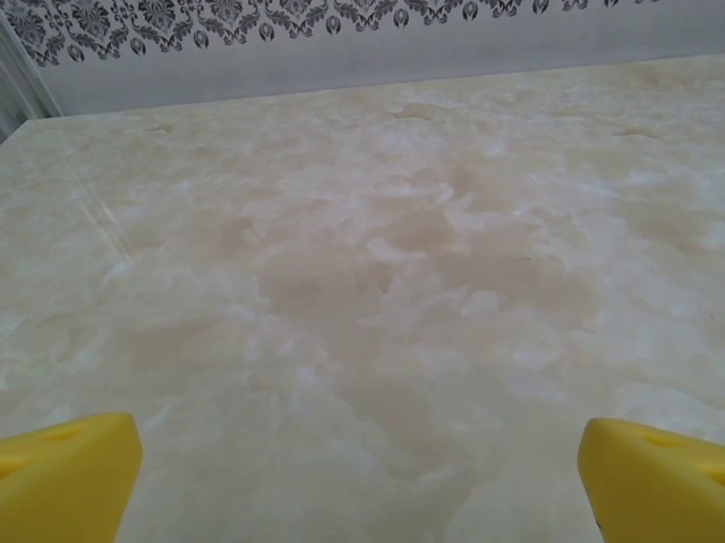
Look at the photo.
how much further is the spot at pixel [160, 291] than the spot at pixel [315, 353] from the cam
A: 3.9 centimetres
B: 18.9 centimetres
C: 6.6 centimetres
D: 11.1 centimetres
A
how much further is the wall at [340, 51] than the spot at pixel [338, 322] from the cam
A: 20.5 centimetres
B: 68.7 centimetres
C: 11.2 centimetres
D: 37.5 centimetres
A
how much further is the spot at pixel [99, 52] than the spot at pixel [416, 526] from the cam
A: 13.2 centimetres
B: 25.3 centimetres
B
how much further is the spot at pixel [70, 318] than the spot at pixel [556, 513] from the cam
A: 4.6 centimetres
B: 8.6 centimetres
B
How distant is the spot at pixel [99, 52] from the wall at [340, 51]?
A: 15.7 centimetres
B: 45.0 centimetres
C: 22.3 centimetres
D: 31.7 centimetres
C
